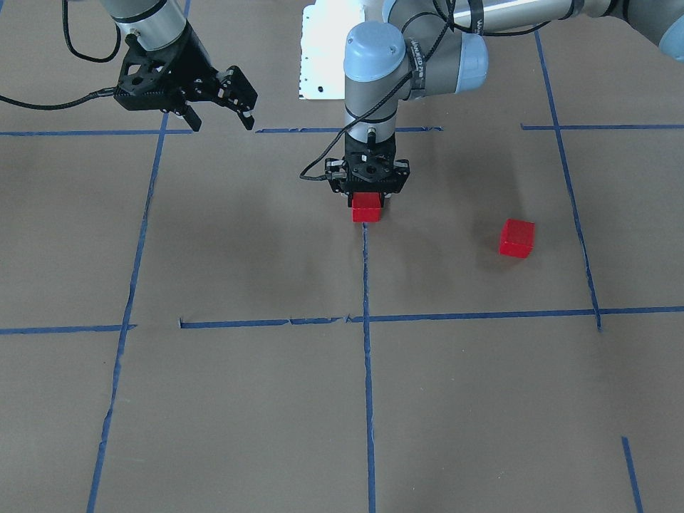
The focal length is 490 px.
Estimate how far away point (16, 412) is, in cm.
75.2
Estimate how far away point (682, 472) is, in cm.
75.5
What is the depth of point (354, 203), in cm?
86.2
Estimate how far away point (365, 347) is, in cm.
81.4
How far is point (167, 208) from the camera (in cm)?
90.7
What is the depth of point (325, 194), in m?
0.932
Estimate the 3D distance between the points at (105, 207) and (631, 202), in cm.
99.3
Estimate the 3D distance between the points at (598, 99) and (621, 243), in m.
0.345
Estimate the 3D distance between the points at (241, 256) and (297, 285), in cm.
11.8
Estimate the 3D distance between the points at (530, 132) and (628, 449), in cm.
61.5
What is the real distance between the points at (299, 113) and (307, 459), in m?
0.662
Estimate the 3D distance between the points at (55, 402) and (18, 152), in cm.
50.5
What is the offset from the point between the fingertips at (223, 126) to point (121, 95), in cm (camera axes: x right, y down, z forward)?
-6.4, 0.8, -16.7
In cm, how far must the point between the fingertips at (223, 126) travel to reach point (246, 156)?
20.1
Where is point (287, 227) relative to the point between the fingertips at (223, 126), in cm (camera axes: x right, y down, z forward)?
6.9, 14.8, 13.5
